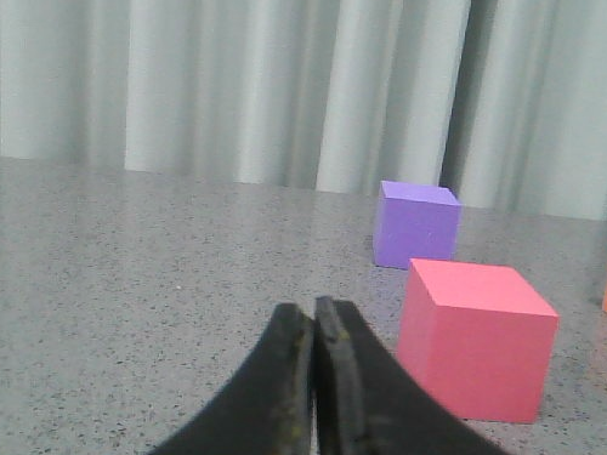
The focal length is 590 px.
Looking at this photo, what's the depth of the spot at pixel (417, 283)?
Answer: 32.0cm
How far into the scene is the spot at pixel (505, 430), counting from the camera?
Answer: 29.7cm
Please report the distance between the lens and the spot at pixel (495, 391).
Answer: 29.7cm
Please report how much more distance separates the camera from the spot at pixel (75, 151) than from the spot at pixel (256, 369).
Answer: 65.8cm
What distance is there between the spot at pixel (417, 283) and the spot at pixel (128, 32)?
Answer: 51.2cm
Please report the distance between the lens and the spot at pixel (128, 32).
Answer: 68.0cm
